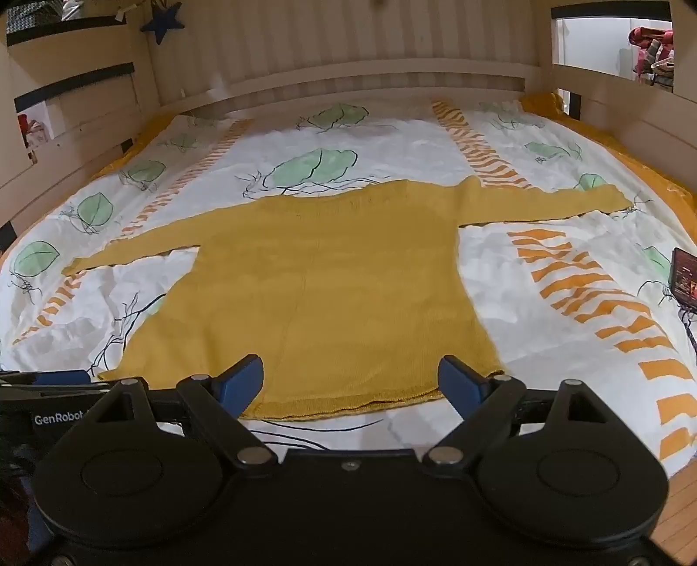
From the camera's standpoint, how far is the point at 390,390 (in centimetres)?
23.4

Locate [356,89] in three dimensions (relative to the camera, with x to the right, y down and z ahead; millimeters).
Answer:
(19, -883, 1266)

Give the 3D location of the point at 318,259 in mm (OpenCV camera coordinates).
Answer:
(-45, -36, 432)

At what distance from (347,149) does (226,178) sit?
0.342m

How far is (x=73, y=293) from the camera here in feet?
1.495

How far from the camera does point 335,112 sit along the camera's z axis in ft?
3.865

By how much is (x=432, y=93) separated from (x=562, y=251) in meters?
1.144

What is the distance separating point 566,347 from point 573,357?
1.6 cm

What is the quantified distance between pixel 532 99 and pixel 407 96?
55.7 cm

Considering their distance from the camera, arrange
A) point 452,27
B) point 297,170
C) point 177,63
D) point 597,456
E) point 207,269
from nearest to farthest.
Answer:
point 597,456 < point 207,269 < point 297,170 < point 452,27 < point 177,63

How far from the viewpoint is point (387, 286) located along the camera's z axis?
0.364 metres

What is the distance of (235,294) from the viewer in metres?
0.394

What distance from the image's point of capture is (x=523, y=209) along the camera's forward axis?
0.467m

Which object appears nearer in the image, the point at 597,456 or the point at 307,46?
the point at 597,456

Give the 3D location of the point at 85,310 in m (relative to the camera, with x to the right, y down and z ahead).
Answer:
(-0.436, 0.040, 0.397)

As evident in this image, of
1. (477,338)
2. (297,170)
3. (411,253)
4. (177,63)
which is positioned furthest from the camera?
(177,63)

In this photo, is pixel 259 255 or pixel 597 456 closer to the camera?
pixel 597 456

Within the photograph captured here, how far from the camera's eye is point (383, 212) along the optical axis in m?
0.505

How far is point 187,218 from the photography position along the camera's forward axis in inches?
24.65

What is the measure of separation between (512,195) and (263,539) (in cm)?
58.4

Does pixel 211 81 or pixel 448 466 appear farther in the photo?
pixel 211 81

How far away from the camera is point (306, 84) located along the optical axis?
1260 millimetres

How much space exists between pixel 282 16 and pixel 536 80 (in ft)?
3.839
